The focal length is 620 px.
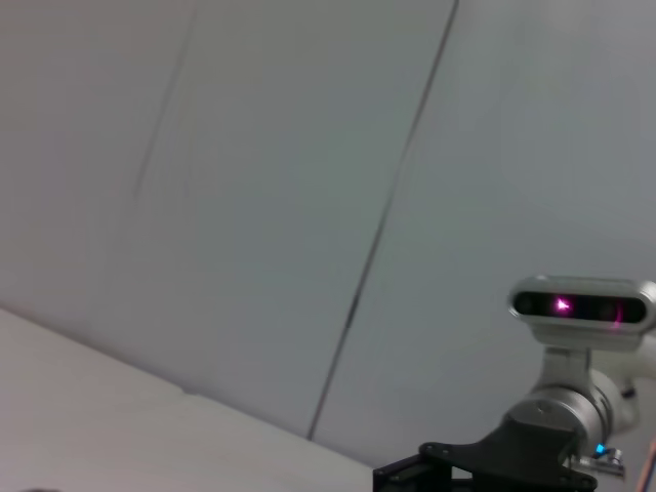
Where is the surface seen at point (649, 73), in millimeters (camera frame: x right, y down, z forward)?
(390, -211, 751)

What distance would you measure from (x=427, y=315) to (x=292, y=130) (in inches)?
12.67

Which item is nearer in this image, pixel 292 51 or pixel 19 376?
pixel 19 376

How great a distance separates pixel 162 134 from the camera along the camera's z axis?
0.96 m

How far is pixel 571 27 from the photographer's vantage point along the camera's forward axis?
2.570 feet

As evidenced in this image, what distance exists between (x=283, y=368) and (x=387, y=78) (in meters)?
0.42

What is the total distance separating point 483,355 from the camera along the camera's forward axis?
2.591ft

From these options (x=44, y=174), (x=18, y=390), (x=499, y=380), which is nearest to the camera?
(x=18, y=390)

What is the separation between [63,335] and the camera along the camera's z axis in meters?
0.97

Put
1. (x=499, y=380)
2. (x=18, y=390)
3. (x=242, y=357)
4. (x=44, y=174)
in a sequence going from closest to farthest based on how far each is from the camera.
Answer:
(x=18, y=390) < (x=499, y=380) < (x=242, y=357) < (x=44, y=174)

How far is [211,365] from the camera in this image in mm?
900

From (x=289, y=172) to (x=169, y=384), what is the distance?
13.67 inches

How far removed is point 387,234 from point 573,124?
0.27 m

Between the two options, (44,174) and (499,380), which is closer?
(499,380)

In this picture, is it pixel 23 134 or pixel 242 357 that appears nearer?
pixel 242 357

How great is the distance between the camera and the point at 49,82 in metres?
1.01

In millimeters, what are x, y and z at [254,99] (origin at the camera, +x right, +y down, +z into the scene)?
(-98, -220, 914)

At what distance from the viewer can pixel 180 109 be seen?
0.95 metres

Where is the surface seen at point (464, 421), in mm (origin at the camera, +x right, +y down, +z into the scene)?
(180, 217, 792)

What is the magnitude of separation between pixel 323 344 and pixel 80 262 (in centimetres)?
41.3

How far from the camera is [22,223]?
1.01m

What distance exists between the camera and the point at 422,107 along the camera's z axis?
0.83 m

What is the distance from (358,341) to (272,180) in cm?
25.9
